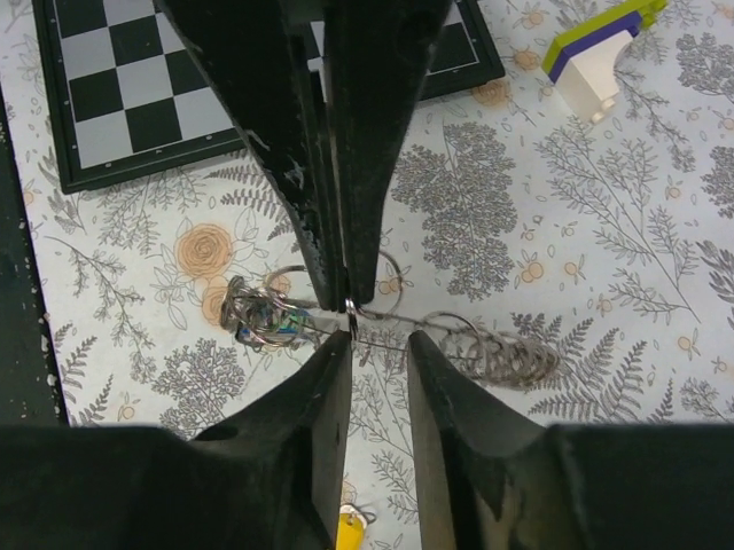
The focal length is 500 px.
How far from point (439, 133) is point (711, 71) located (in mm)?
215

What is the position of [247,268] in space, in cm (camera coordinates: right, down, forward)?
(-8.2, -0.4, 34.4)

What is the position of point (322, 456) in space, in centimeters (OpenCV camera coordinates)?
(-0.8, 3.4, 9.2)

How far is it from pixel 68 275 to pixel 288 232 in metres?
0.155

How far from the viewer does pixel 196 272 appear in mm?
344

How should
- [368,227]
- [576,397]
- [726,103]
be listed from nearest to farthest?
[368,227]
[576,397]
[726,103]

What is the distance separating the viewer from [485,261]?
13.33 inches

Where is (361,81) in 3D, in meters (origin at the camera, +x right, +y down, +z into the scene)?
(-0.001, -0.034, 0.088)

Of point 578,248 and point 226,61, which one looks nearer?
point 226,61

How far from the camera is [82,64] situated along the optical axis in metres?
0.362

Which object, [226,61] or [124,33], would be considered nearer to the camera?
[226,61]

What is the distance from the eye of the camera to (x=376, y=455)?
1.023 ft

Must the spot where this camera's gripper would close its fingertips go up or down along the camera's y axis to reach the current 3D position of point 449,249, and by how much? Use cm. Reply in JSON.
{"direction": "up", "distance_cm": 3.8}

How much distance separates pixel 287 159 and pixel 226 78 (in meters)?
0.020

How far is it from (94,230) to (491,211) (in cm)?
28.0

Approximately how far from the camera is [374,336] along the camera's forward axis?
12.98 inches

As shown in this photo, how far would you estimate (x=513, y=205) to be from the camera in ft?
1.139

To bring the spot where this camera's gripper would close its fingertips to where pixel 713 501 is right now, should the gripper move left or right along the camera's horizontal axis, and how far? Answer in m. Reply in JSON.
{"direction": "right", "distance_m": 0.018}

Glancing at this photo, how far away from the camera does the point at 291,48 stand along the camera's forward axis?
8.2 cm

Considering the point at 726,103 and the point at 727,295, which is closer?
the point at 727,295

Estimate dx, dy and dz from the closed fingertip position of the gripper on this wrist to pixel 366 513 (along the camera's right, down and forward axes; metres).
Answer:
(-0.004, 0.128, 0.155)

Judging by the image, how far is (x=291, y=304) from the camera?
0.336 metres

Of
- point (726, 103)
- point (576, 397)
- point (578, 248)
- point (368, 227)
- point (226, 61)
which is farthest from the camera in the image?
point (726, 103)

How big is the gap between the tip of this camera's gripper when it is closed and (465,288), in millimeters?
196

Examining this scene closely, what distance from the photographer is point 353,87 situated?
88 millimetres

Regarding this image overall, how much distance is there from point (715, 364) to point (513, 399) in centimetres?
13.6

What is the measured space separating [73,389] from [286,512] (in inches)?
12.90
